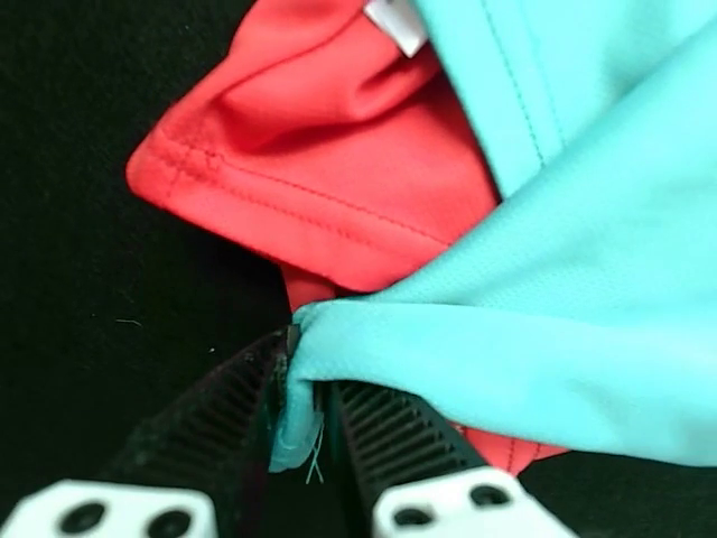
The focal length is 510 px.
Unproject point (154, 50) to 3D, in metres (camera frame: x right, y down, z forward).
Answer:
(-0.065, -0.071, 0.173)

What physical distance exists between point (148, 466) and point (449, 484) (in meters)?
0.05

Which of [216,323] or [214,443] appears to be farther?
[216,323]

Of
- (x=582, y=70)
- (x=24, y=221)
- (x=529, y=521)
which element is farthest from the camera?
(x=24, y=221)

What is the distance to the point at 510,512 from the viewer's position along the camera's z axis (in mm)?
73

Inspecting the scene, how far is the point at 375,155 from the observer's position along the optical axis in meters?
0.13

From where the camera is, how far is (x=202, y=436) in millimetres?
91

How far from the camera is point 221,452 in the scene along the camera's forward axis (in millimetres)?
88

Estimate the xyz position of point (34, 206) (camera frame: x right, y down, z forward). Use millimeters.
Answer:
(-121, -21, 199)

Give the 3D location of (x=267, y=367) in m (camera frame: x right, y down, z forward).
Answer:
(-0.018, 0.024, 0.114)

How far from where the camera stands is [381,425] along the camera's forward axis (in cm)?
9.8

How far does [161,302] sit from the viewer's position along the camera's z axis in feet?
0.68

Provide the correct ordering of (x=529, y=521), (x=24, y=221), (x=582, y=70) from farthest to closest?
1. (x=24, y=221)
2. (x=582, y=70)
3. (x=529, y=521)

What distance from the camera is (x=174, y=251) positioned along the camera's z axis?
0.654 feet

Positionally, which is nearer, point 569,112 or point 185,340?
point 569,112

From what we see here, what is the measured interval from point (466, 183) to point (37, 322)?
0.619 feet

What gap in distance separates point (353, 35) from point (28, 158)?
0.466 ft

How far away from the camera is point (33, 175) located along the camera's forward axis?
0.19 metres

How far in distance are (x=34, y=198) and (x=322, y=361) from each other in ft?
0.49

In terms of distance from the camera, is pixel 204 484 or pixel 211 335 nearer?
pixel 204 484

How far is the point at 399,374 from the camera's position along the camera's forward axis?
0.11 meters

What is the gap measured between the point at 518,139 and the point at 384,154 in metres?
0.03
